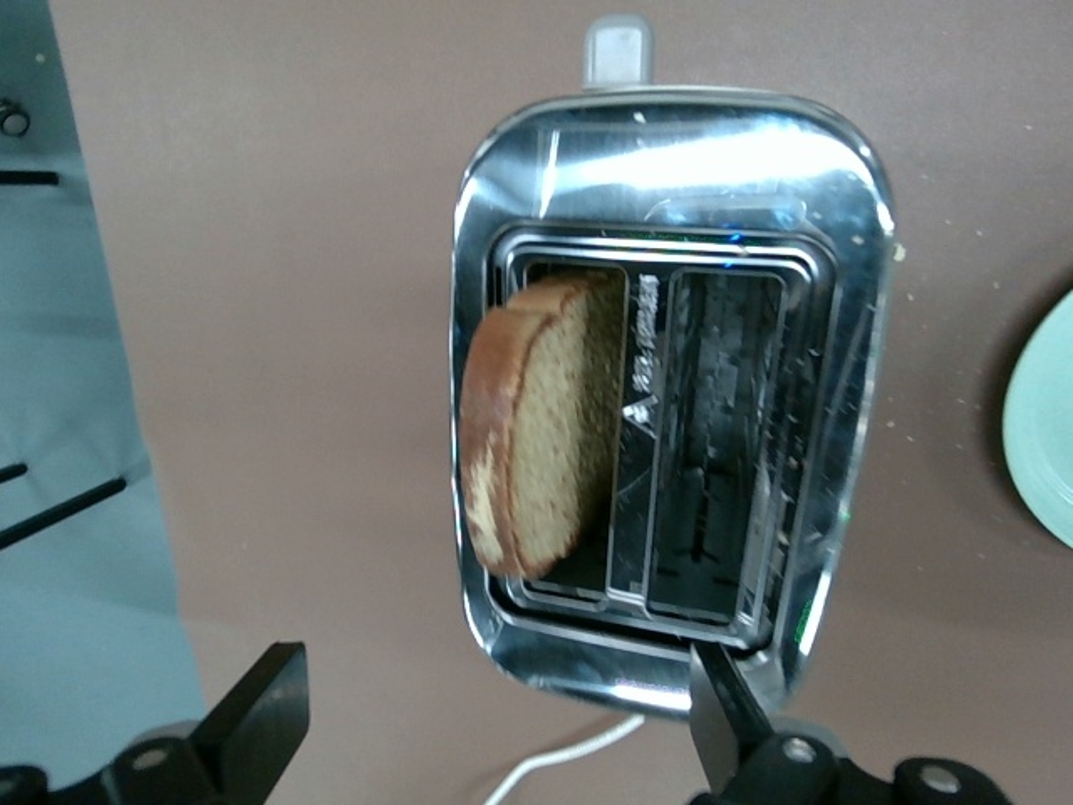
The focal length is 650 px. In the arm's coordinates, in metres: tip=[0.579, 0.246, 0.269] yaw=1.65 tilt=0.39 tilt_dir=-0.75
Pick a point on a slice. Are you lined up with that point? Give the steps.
Slice: at (542, 381)
Spot straight below the gripper: (604, 455)
Offset right in the picture ≈ -0.010 m
Offset up in the picture ≈ 0.050 m
Picture right, in the arm's axes = (cos(yaw), sin(yaw)) = (cos(1.65), sin(1.65)) = (-0.079, 0.997)
Picture up, in the arm's axes = (-sin(yaw), cos(yaw)) = (-0.997, -0.079)
Move = offset right * picture right + offset up * picture up = -0.010 * (-0.079, 0.997) + 0.050 * (-0.997, -0.079) = (-0.049, -0.014) m
Target = tip + move = (0.579, 0.246) + (-0.049, -0.014) = (0.530, 0.232) m
Distance to move = sqrt((-0.049)^2 + (-0.014)^2) = 0.051 m
Lined up (within 0.02 m)? 0.051 >= 0.02, so no
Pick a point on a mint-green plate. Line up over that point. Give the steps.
Mint-green plate: at (1036, 415)
Spot straight below the gripper: (604, 455)
Offset right in the picture ≈ 0.212 m
Offset up in the picture ≈ -0.016 m, after correcting for the viewing angle (in raw pixels, the point is above the landing spot)
Picture right, in the arm's axes = (cos(yaw), sin(yaw)) = (cos(1.65), sin(1.65)) = (-0.079, 0.997)
Picture up, in the arm's axes = (-sin(yaw), cos(yaw)) = (-0.997, -0.079)
Move = offset right * picture right + offset up * picture up = 0.212 * (-0.079, 0.997) + (-0.016) * (-0.997, -0.079) = (-0.001, 0.213) m
Target = tip + move = (0.579, 0.246) + (-0.001, 0.213) = (0.578, 0.459) m
Distance to move = sqrt((-0.001)^2 + 0.213^2) = 0.213 m
Lined up before the move (within 0.02 m)? 0.213 >= 0.02, so no
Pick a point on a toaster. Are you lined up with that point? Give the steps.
Toaster: at (735, 205)
Spot straight below the gripper: (604, 455)
Offset right in the picture ≈ 0.047 m
Offset up in the picture ≈ 0.104 m
Picture right, in the arm's axes = (cos(yaw), sin(yaw)) = (cos(1.65), sin(1.65)) = (-0.079, 0.997)
Picture up, in the arm's axes = (-sin(yaw), cos(yaw)) = (-0.997, -0.079)
Move = offset right * picture right + offset up * picture up = 0.047 * (-0.079, 0.997) + 0.104 * (-0.997, -0.079) = (-0.107, 0.039) m
Target = tip + move = (0.579, 0.246) + (-0.107, 0.039) = (0.472, 0.285) m
Distance to move = sqrt((-0.107)^2 + 0.039^2) = 0.114 m
Lined up (within 0.02 m)? 0.114 >= 0.02, so no
